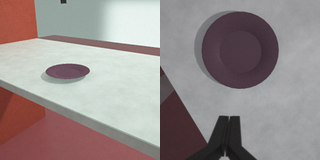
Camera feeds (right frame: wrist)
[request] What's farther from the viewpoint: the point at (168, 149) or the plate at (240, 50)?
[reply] the point at (168, 149)
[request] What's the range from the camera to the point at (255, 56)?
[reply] approx. 327 mm
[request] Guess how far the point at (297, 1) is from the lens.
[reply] approx. 295 mm
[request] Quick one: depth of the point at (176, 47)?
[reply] approx. 322 mm
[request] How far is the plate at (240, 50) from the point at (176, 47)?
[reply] approx. 135 mm
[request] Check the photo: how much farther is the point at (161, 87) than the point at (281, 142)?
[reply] approx. 213 mm
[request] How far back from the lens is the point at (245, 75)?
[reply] approx. 339 mm
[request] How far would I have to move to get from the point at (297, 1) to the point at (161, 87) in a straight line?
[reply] approx. 583 mm
